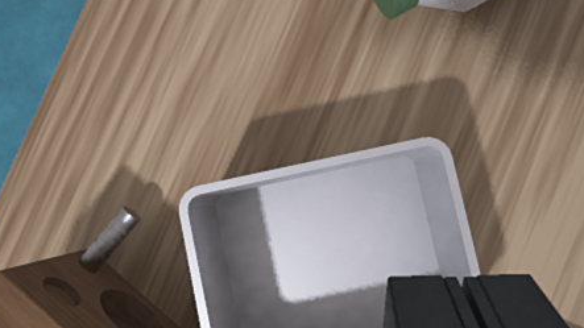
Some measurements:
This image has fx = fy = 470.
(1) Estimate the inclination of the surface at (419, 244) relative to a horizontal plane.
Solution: 0 degrees.
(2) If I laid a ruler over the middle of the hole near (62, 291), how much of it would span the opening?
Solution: 18 mm.
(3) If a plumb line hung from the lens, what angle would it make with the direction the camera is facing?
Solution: 4 degrees.
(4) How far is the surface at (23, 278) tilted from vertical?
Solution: 0 degrees.
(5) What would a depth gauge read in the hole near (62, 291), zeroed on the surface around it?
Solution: 4 mm.
